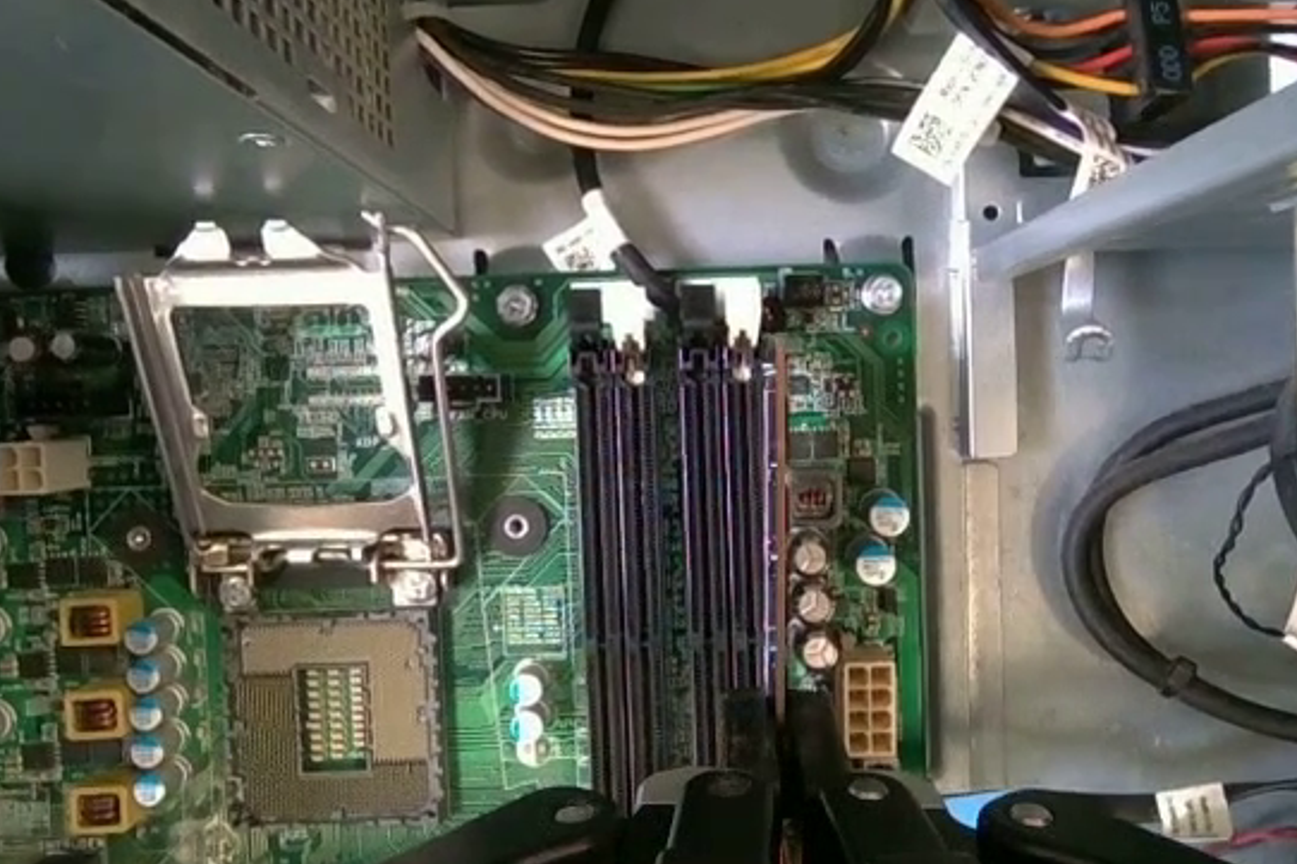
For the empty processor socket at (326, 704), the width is 39 millimetres.
